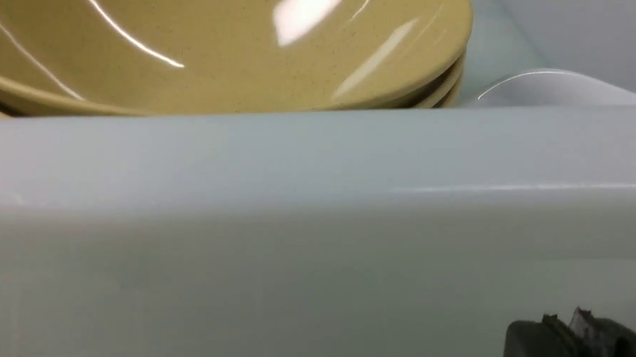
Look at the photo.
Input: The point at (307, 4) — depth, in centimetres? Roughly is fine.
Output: 35 centimetres
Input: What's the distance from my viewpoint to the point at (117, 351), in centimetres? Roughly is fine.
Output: 17 centimetres
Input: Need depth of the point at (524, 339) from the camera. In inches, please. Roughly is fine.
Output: 4 inches
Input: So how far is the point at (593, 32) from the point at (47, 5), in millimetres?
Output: 321 millimetres
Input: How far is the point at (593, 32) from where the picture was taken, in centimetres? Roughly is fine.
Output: 41 centimetres
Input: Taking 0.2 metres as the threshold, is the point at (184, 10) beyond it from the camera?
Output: Yes
